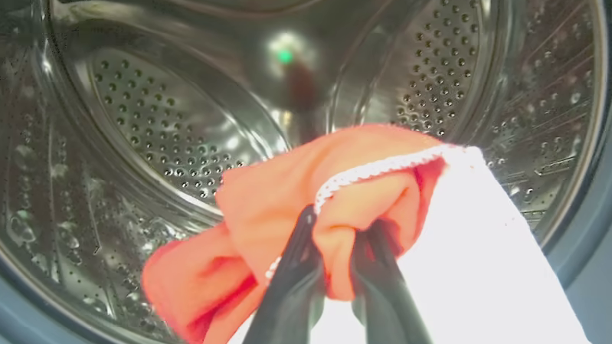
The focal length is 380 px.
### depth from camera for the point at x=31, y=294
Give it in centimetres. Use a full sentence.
Looking through the camera, the point at x=31, y=294 is about 21.7 cm away.

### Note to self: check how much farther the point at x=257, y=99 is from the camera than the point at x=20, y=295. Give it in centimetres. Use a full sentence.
The point at x=257, y=99 is more remote from the camera than the point at x=20, y=295 by 20.7 cm.

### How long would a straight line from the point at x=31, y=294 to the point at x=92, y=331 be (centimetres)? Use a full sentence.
The direct distance between the point at x=31, y=294 and the point at x=92, y=331 works out to 4.2 cm.

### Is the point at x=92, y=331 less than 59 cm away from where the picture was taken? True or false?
True.

